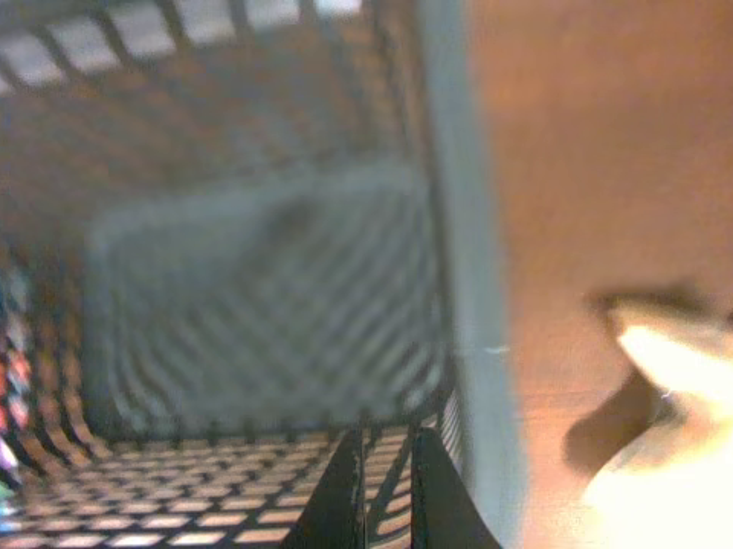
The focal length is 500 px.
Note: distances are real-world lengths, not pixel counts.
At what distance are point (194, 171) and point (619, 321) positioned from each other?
38.7cm

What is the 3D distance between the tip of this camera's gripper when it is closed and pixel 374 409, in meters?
0.35

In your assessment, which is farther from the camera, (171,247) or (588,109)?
(171,247)

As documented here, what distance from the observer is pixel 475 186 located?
174mm

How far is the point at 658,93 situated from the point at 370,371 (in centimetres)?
35.1

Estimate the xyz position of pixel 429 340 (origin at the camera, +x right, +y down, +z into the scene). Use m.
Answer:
(0.055, 0.057, 0.423)

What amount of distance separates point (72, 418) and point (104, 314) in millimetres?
109

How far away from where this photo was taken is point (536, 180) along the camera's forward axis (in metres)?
0.44

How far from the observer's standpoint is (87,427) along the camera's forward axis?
509 millimetres

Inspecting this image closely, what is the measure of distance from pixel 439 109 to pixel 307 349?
31.3cm

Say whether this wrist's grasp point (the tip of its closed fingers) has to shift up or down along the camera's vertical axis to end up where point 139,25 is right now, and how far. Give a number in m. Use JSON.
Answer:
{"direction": "up", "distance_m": 0.162}

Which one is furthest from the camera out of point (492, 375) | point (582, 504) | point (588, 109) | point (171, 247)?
point (171, 247)

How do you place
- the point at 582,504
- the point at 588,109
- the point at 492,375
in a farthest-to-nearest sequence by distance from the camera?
the point at 588,109
the point at 582,504
the point at 492,375

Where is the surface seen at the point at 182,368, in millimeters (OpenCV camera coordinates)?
(-175, 90, 487)

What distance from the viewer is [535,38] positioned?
450 mm

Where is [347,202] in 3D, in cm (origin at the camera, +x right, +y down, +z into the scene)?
(-1.6, -6.7, 45.7)

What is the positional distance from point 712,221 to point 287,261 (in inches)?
14.55

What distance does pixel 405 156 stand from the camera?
444mm

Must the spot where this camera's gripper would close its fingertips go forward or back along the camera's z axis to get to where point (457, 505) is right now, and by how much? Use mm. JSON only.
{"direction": "back", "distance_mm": 30}

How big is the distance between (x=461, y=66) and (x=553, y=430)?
33.2cm

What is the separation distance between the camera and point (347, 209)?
1.498 ft

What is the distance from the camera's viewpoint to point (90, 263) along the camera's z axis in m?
0.52

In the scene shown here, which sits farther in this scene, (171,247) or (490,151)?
(171,247)

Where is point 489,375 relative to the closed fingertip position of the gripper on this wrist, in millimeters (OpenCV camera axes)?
(35, -1, 68)

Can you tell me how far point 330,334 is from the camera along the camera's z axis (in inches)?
17.69

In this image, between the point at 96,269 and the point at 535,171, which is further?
the point at 96,269

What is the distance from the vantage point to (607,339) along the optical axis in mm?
405
